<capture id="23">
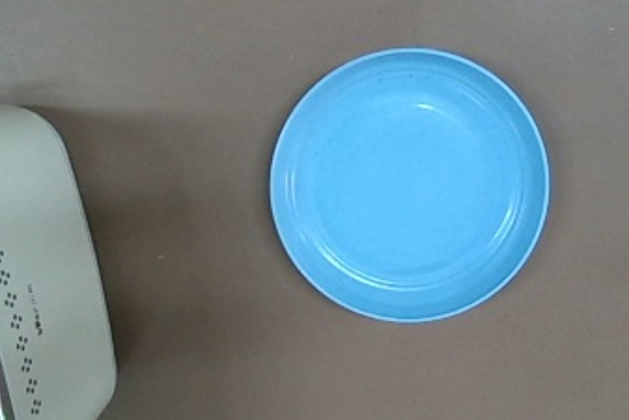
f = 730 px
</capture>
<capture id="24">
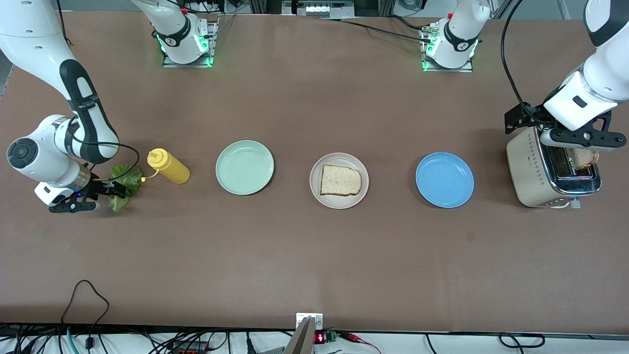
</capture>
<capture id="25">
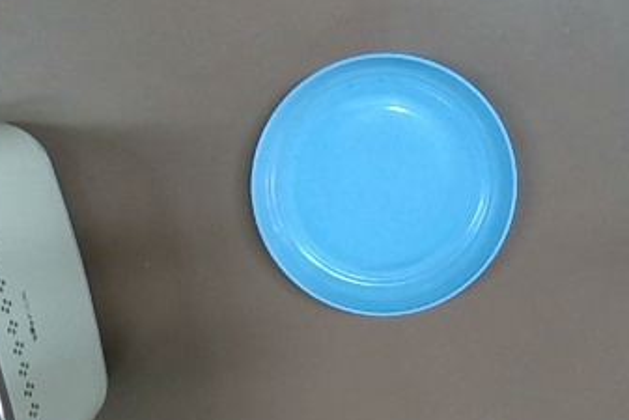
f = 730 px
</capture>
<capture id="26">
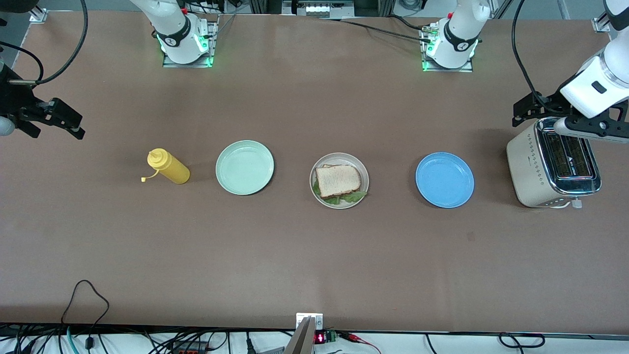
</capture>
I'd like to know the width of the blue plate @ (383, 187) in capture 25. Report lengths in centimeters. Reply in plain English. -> Close to 20.2 cm.
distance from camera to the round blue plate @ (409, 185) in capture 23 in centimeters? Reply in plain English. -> Looks like 53.2 cm.
